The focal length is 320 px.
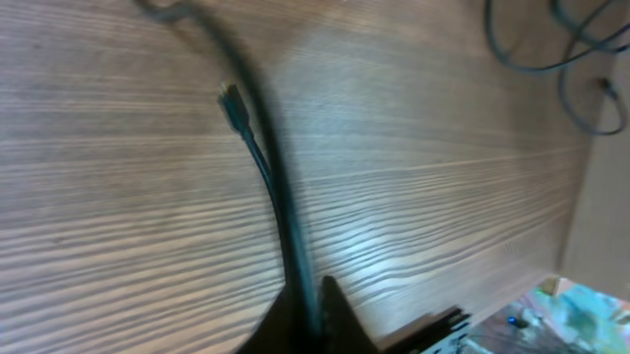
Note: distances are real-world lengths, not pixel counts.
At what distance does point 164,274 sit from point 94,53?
0.459 feet

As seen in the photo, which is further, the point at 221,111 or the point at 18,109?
the point at 221,111

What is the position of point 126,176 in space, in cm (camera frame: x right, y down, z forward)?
(-11.2, -0.1, 18.7)

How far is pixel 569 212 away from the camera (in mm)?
636

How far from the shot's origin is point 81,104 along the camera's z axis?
0.551 feet

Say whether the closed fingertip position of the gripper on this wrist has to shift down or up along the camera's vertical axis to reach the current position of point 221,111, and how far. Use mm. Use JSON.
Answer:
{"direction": "up", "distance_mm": 78}

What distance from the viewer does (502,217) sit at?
47.5cm

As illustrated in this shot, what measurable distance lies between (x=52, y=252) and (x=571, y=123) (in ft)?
2.29

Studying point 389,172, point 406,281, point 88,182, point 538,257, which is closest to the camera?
point 88,182

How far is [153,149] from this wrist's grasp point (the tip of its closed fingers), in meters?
0.15

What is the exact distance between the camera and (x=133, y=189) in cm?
19.1

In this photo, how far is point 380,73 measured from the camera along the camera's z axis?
277mm

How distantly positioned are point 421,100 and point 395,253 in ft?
0.53

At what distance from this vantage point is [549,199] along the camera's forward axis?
1.838 ft

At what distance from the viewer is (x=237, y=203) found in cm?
23.1

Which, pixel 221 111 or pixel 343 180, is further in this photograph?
pixel 343 180

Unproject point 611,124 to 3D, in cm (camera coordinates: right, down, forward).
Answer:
(55.6, -10.1, 59.3)

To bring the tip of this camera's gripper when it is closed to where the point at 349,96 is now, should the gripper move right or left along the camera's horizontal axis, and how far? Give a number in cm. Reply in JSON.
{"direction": "right", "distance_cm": 2.9}

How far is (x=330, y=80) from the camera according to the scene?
250 millimetres

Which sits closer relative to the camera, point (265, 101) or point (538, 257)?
point (265, 101)

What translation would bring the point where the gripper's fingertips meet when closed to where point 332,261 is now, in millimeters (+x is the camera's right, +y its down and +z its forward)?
(16, 44, 203)

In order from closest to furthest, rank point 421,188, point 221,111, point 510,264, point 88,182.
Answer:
point 88,182 → point 221,111 → point 421,188 → point 510,264

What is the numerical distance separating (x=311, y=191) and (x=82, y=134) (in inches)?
6.26

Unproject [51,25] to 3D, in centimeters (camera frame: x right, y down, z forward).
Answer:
(-12.9, -7.5, 15.4)

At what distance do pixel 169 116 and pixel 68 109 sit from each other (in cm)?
4.9

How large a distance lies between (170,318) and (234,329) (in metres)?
0.06

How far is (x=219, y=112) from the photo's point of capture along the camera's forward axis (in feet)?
0.69
